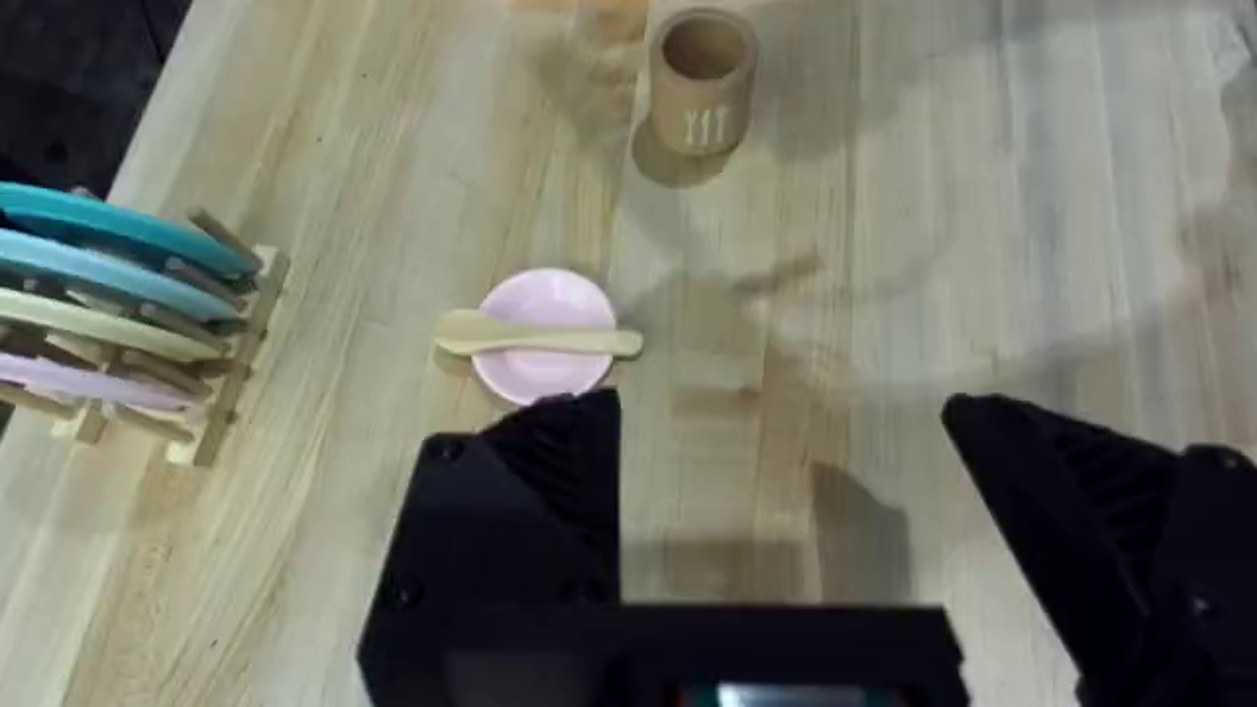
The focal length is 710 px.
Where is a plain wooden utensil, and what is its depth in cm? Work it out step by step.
Position in the image: (541, 338)
Endpoints: (435, 332), (641, 335)
Apparent size = sqrt((641 - 435)**2 + (335 - 332)**2) = 206 px
Real size ~ 10.9 cm
Distance = focal length * real size / apparent size = 710 * 10.9 / 206 = 37.6 cm
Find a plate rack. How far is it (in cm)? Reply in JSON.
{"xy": [118, 295], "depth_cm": 31.1}
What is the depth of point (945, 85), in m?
0.441
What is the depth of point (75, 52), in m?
1.658
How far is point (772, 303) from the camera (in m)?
0.396
